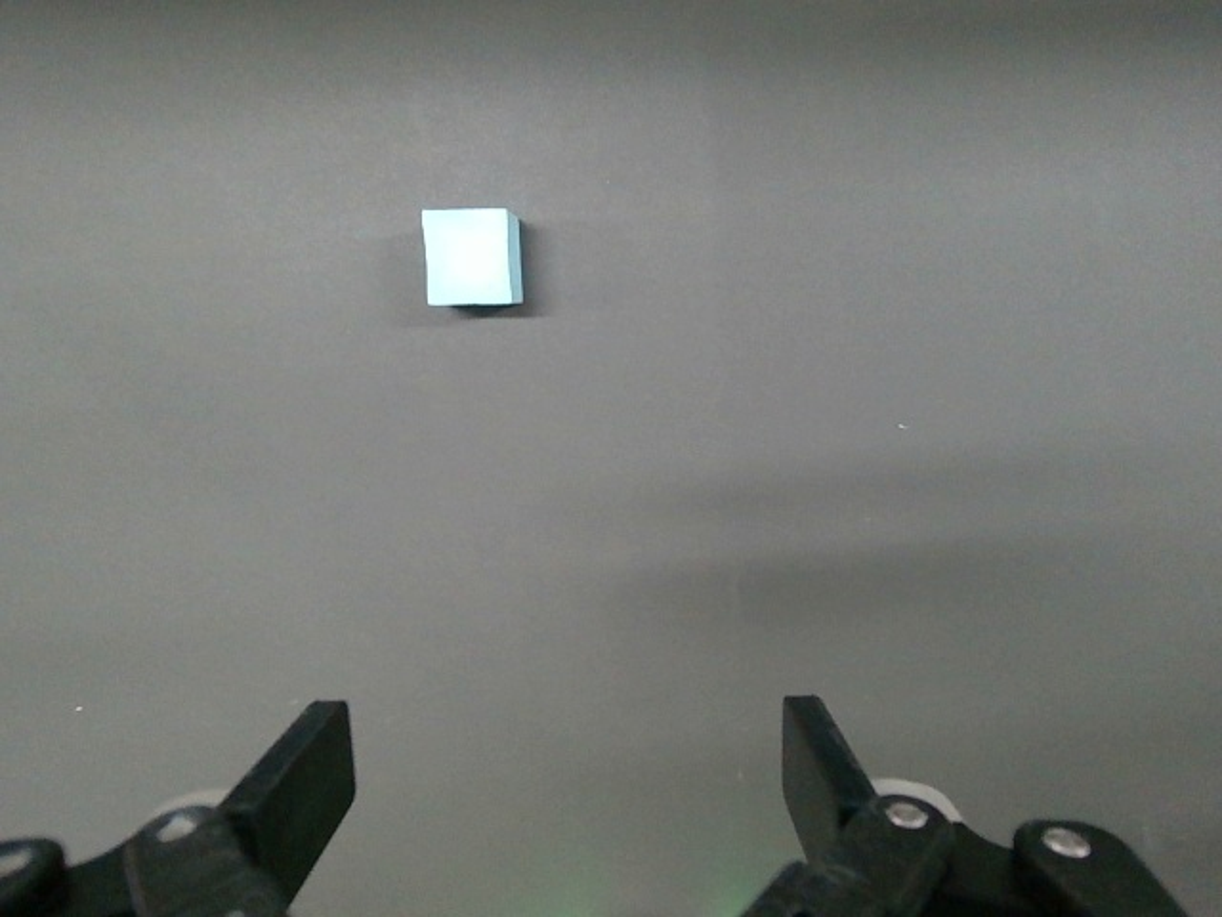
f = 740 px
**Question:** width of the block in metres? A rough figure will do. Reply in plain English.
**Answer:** It measures about 0.06 m.

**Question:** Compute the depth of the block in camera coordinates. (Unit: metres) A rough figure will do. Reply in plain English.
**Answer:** It's 0.49 m away.

